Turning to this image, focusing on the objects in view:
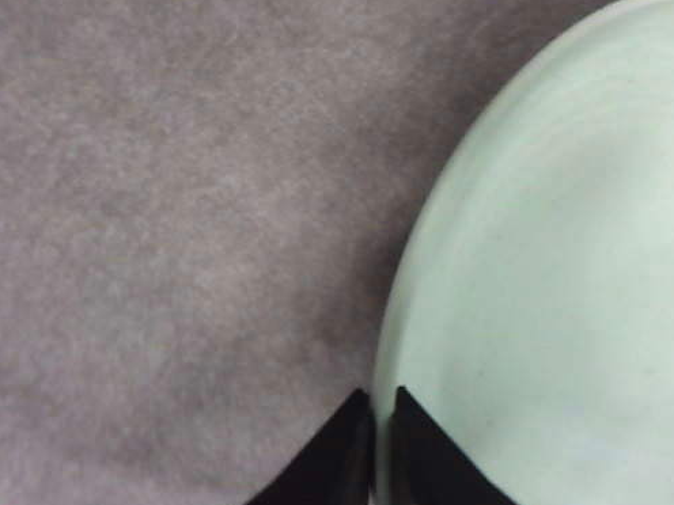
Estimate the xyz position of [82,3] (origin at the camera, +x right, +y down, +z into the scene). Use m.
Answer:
(-0.067, -0.065, 0.168)

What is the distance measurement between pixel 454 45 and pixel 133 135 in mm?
95

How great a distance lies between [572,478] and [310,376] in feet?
0.26

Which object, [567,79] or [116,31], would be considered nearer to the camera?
[567,79]

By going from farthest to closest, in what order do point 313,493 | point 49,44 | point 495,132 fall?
1. point 49,44
2. point 495,132
3. point 313,493

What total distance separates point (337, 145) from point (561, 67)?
6.6cm

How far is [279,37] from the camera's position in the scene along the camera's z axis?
0.18m

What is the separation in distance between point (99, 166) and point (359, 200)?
2.80 inches

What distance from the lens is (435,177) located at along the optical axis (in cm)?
18.3

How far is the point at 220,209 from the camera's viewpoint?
17.6 cm

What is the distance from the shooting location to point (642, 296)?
0.16 m

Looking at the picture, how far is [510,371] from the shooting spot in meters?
0.15

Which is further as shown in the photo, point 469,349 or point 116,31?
point 116,31

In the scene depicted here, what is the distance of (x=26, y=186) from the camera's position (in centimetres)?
16.9

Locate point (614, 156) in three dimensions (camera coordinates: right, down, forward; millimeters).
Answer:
(71, -24, 153)

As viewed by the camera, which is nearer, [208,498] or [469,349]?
[469,349]

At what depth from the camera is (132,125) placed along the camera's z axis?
0.563ft

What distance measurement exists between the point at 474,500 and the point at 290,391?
106 millimetres

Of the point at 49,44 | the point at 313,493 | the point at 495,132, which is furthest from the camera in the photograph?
the point at 49,44

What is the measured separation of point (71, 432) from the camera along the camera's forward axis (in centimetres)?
17.3

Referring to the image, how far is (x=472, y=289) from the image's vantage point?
0.471ft

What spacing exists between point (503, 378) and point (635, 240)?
0.05 meters

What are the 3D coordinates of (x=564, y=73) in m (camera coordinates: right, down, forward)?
(0.052, -0.041, 0.140)
